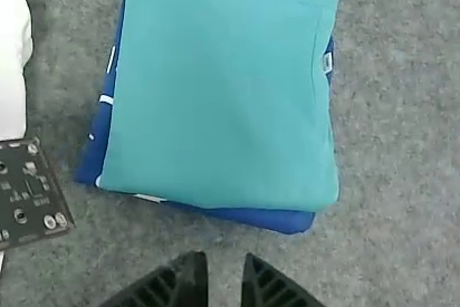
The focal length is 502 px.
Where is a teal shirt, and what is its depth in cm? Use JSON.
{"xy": [224, 85], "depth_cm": 31.2}
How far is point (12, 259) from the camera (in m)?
0.282
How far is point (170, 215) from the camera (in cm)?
32.4
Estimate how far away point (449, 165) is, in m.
0.435
